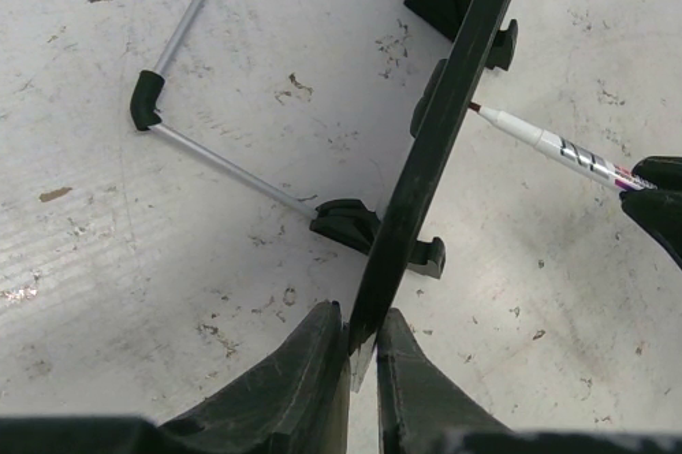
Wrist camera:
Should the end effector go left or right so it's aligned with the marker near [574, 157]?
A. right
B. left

A. right

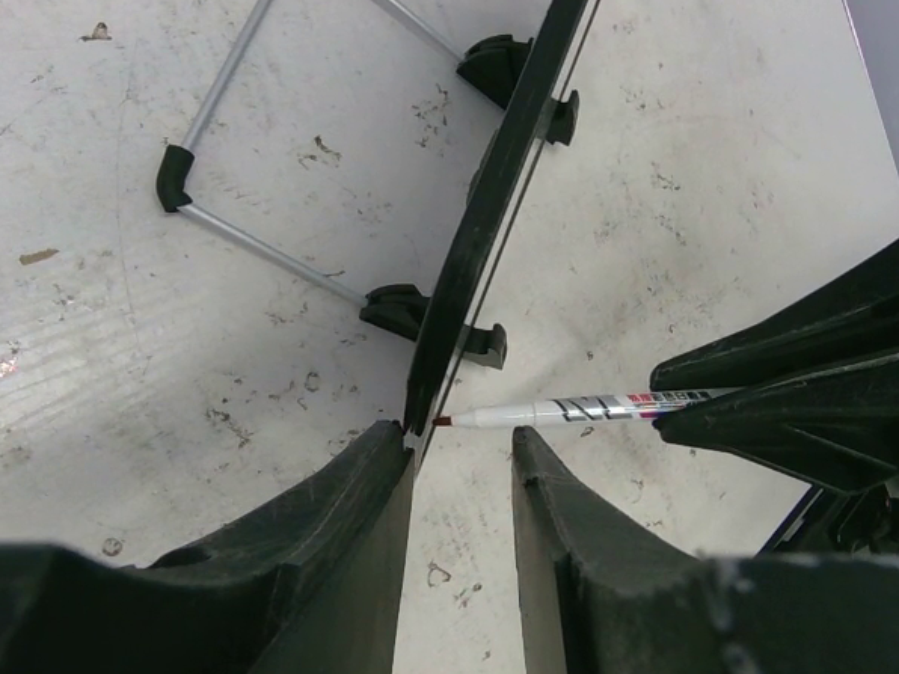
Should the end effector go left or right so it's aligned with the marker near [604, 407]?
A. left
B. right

B. right

